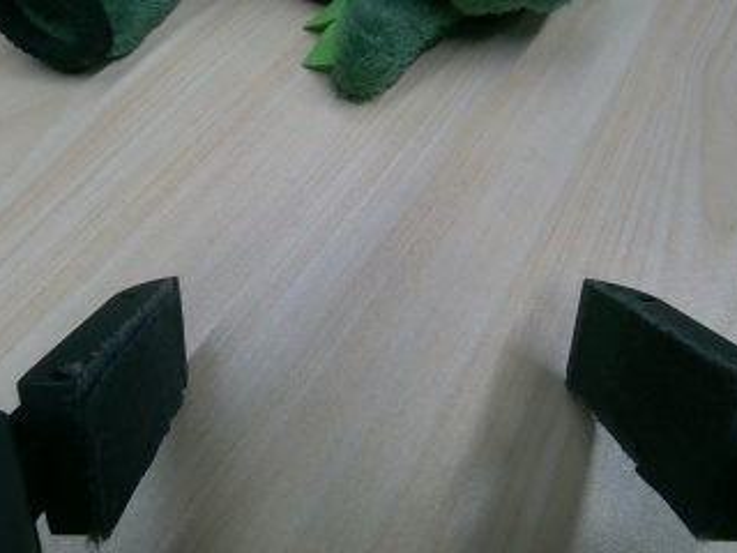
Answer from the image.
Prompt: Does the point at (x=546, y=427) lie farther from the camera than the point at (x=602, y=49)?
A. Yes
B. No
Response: B

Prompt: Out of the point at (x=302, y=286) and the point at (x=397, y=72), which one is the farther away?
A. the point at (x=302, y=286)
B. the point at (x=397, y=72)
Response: B

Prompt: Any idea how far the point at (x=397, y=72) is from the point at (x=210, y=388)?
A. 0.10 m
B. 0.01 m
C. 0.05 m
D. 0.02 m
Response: A

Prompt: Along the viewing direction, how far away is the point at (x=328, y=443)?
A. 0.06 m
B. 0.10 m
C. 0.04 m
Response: B

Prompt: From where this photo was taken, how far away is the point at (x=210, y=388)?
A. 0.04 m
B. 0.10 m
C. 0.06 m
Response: B

